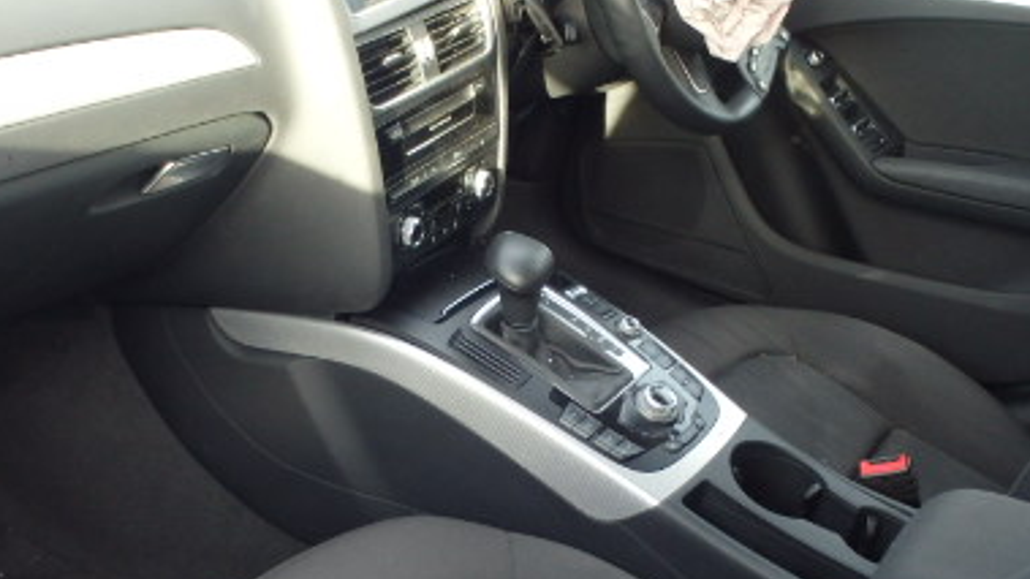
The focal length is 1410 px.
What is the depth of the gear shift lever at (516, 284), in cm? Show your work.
Edges: (527, 234), (505, 339)
Real size ≈ 9.5 cm
Apparent size = sqrt((527 - 505)^2 + (339 - 234)^2) = 107 px
Depth = focal length * real size / apparent size = 1410 * 9.5 / 107 = 125.2 cm
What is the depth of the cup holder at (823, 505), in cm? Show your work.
Edges: (730, 454), (890, 544)
Real size ≈ 15.2 cm
Apparent size = sqrt((890 - 730)^2 + (544 - 454)^2) = 184 px
Depth = focal length * real size / apparent size = 1410 * 15.2 / 184 = 116.5 cm
